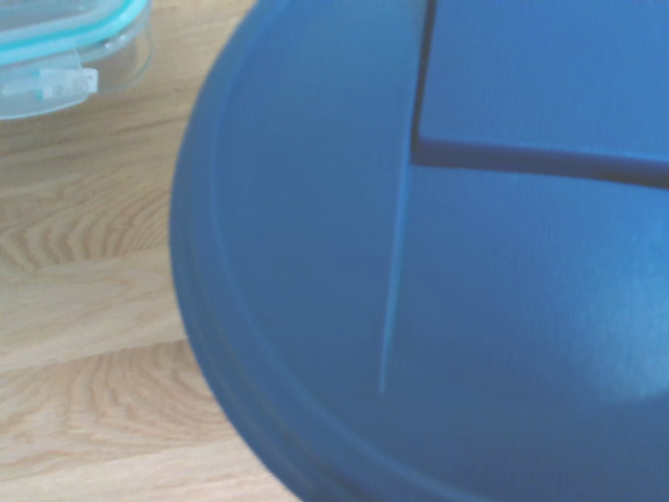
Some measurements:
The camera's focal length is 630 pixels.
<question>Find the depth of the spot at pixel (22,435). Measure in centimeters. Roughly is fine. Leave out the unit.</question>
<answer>29</answer>
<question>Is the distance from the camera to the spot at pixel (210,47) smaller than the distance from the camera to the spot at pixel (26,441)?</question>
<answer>No</answer>
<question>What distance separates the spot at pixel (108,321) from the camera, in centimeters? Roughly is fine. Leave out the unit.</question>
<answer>31</answer>
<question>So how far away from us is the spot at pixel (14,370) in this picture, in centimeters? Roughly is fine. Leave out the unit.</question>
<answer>30</answer>
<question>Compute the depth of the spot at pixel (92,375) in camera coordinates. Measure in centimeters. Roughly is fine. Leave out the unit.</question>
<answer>30</answer>
